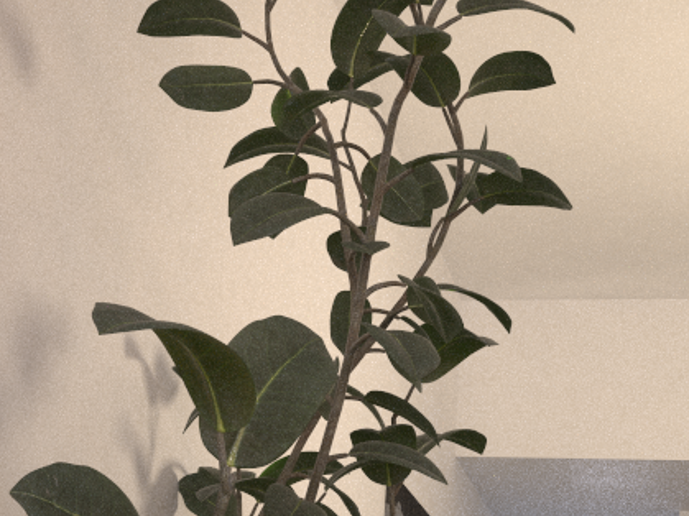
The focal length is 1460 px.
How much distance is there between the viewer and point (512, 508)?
330 inches

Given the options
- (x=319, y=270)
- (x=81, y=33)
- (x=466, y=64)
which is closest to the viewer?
(x=81, y=33)

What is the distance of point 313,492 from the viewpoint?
200cm

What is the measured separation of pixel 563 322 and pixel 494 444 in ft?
2.34

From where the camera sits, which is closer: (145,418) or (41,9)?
(41,9)

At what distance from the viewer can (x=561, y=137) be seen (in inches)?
221

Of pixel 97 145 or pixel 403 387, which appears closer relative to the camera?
pixel 97 145

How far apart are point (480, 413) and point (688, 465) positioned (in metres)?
1.04

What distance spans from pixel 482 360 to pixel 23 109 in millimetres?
5101

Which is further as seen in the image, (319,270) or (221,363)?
(319,270)

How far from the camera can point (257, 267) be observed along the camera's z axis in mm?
3864

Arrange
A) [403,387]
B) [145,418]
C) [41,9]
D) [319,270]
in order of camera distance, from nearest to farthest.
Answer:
[41,9] → [145,418] → [319,270] → [403,387]

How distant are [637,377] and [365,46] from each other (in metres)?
4.78

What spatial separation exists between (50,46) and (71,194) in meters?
0.27

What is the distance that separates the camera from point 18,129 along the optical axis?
2.47m

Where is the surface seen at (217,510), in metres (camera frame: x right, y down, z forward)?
(-0.13, 0.27, 1.55)

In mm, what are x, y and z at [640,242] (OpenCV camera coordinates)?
(1340, -70, 6595)

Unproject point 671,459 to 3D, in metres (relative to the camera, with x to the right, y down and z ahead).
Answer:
(1.57, 0.97, 7.00)

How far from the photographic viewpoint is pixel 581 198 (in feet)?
20.2

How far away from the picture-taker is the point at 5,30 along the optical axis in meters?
2.43

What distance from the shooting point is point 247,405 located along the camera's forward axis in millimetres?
1509

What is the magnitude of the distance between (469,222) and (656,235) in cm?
84

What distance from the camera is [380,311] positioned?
2.50m
